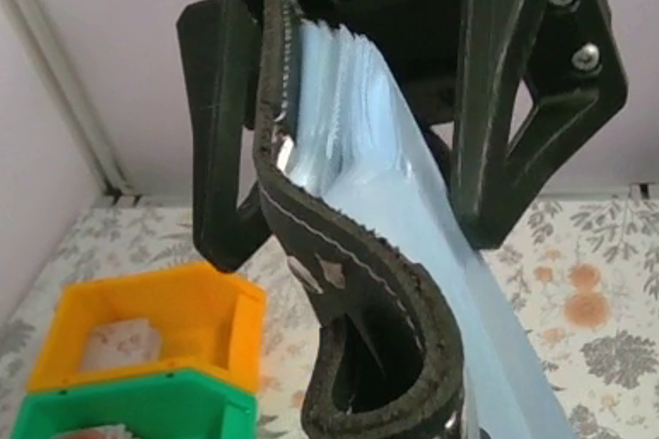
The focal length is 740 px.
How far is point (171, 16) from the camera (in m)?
0.788
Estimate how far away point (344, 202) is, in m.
0.095
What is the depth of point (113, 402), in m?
0.596
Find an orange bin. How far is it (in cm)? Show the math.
Position in the image: (204, 306)
Opposite edges: (52, 327), (260, 329)
Apparent size = √((260 - 52)² + (329 - 327)²) = 208 px
Physical size ≈ 18.3 cm
Distance = focal length · physical size / apparent size = 740 · 18.3 / 208 = 65.1 cm
